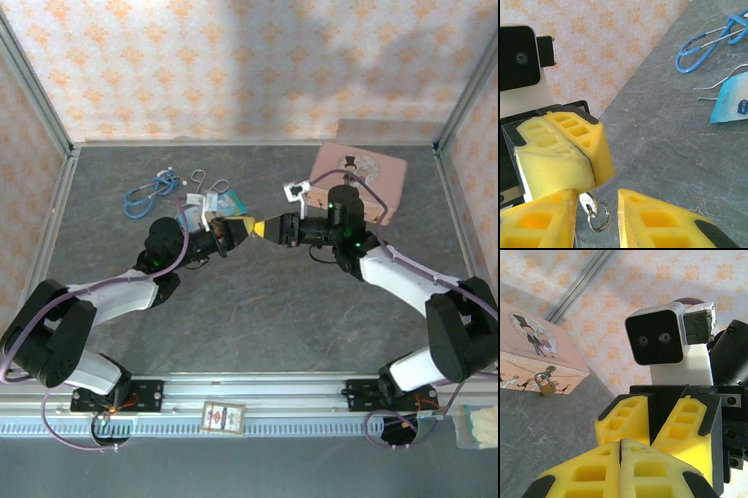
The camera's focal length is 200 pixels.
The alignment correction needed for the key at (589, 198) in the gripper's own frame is 4 mm to the left and 9 mm down.
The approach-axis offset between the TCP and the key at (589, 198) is 8 mm.
